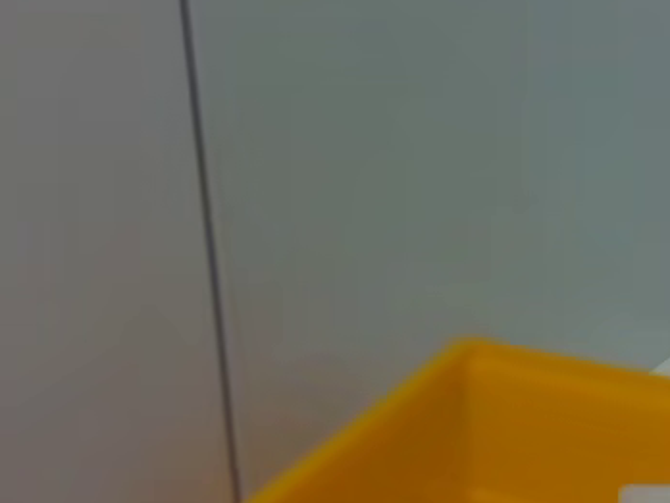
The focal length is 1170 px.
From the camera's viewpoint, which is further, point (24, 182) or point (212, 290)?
point (212, 290)

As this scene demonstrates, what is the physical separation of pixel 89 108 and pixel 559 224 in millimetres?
294

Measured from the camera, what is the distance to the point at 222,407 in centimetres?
43.0

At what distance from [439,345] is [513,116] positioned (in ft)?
0.365

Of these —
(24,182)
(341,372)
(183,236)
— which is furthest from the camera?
(341,372)

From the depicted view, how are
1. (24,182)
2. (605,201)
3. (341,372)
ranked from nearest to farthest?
(24,182), (341,372), (605,201)

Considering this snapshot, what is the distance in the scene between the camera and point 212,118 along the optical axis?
1.315ft

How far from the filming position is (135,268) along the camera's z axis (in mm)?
388

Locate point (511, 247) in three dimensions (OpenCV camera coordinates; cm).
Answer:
(8.4, -0.2, 55.6)

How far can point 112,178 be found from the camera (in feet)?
1.228

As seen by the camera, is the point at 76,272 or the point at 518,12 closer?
the point at 76,272

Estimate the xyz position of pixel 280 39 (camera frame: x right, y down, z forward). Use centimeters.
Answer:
(-2.0, -7.6, 41.7)

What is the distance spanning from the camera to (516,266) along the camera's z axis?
0.563 metres

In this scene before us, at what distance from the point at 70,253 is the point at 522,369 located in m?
0.173

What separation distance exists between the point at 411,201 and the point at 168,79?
0.143 metres

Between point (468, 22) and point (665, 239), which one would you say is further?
point (665, 239)

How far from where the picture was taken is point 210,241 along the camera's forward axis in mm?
411

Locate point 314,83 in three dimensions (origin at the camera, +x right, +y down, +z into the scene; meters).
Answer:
(-0.008, -0.063, 0.435)

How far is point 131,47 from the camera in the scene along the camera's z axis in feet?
1.213

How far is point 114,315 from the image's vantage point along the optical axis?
0.386 m

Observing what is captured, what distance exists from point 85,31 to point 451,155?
0.198 metres

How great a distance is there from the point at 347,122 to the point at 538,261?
16.6 centimetres

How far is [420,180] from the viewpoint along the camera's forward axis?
49.3cm
